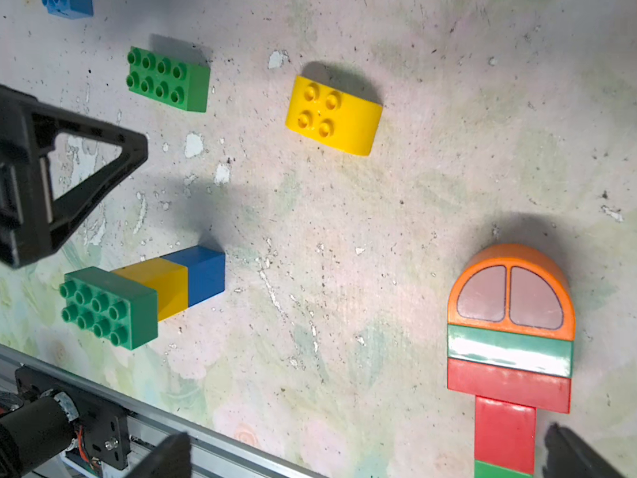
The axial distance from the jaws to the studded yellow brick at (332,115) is 180 mm.
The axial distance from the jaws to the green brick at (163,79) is 244 mm.
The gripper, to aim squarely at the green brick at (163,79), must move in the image up.
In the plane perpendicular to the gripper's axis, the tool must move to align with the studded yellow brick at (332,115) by 18 mm left and 37 mm up.
